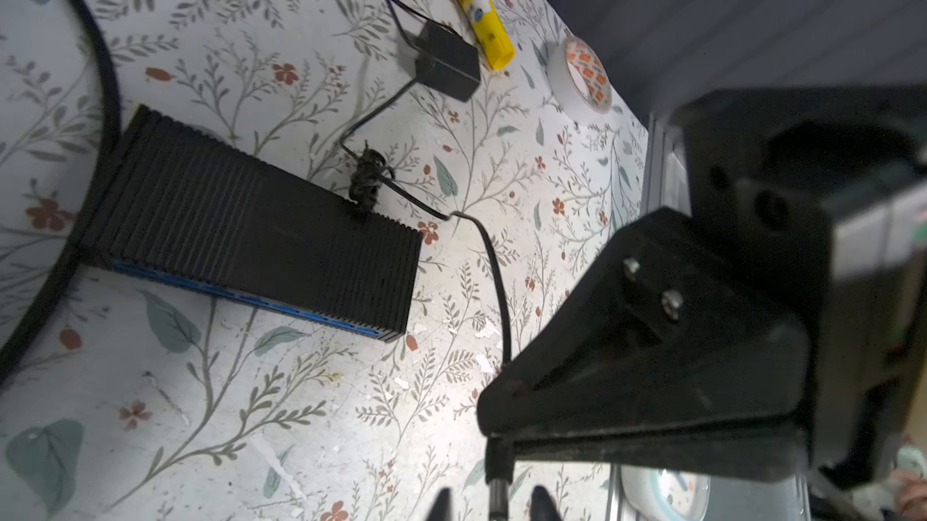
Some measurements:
Q1. Does the claw lie to the right of the black power adapter at (446, 70) here?
A1. Yes.

Q2. Which vertical direction in the image should the gripper move in to avoid contact with the black power adapter at (446, 70)?
A2. Down.

Q3. Of the barrel plug at (497, 497) and the switch at (253, 236), which is closer to the fingertips on the gripper?
A3. The barrel plug.

Q4. How should the switch at (253, 236) be displaced, using the camera's left/right, up/down and forward/back directions, so that it sits where the yellow glue stick at (488, 37) is? A rough figure will do.
A4. Right by 11cm, up by 20cm, forward by 16cm.

Q5. Depth from the camera, the black power adapter at (446, 70) as reference: is the switch at (253, 236) farther or closer?
A5. Closer.

